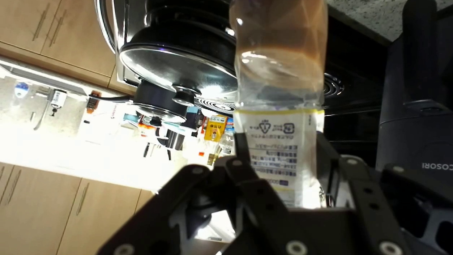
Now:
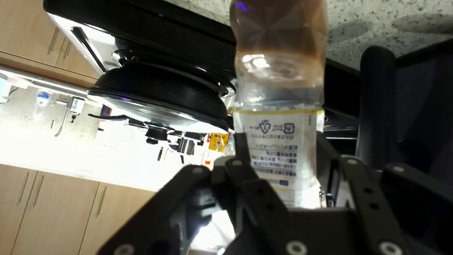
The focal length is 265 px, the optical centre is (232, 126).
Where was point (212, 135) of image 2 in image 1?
[207, 125]
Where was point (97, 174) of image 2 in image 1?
[78, 170]
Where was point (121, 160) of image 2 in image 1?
[105, 156]
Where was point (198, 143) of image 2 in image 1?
[193, 133]
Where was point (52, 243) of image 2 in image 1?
[29, 242]
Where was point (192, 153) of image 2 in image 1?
[181, 149]
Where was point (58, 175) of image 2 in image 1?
[37, 170]
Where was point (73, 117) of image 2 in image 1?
[54, 110]
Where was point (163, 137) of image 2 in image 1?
[191, 100]
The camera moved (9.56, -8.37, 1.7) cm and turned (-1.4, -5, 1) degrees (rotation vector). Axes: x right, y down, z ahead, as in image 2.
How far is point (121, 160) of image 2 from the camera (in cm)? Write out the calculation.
Same point in image 1: (105, 156)
Lens distortion: small
Corrected for the turn = (105, 156) rotated by (1.4, 5, -1) degrees = (133, 150)
Shift in x = 133 - 121 = 12 px
Pixels from centre = 133 - 232 = -99 px
Depth = (focal length × move right - pixels from centre × move ahead) / shift = (265 × 9.56 - (-99) × 1.7) / 12 = (2533.4 - (-168.3)) / 12 = 2701.7 / 12 = 225.1 cm
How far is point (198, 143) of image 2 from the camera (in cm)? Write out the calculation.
Same point in image 1: (193, 133)
Lens distortion: small
Corrected for the turn = (193, 133) rotated by (1.4, 5, -1) degrees = (216, 127)
Shift in x = 216 - 198 = 18 px
Pixels from centre = 216 - 232 = -16 px
Depth = (focal length × move right - pixels from centre × move ahead) / shift = (265 × 9.56 - (-16) × 1.7) / 18 = (2533.4 - (-27.2)) / 18 = 2560.6 / 18 = 142.3 cm
